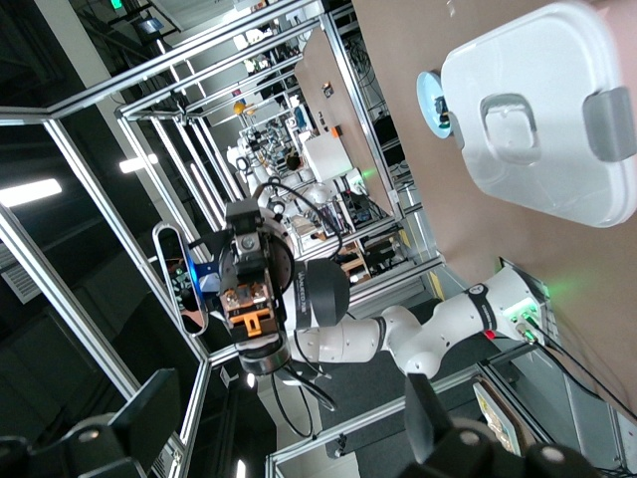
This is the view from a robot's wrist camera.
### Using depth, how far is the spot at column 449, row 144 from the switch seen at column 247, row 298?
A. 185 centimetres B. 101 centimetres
B. 101 centimetres

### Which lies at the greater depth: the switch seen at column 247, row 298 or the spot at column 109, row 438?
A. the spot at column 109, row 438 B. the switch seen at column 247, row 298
B. the switch seen at column 247, row 298

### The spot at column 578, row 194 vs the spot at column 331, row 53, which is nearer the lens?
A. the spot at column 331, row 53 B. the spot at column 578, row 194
B. the spot at column 578, row 194

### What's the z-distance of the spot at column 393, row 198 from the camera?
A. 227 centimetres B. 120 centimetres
A. 227 centimetres

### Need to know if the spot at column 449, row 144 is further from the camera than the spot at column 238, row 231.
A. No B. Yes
B. Yes

